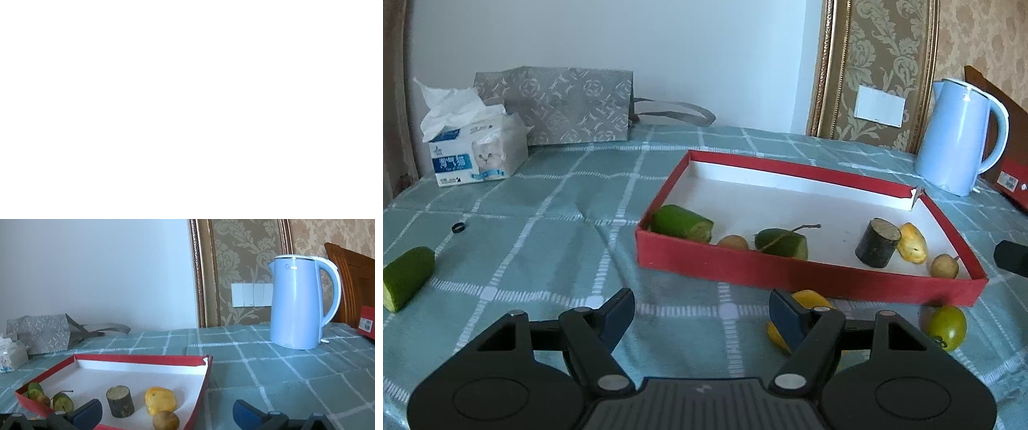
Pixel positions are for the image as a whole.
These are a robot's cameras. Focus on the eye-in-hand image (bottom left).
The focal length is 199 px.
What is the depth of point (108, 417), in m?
0.27
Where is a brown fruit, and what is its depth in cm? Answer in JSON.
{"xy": [166, 422], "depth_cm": 21.5}
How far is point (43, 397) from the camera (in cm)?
28.0
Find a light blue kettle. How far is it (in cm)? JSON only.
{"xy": [298, 301], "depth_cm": 39.2}
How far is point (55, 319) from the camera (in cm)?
55.1
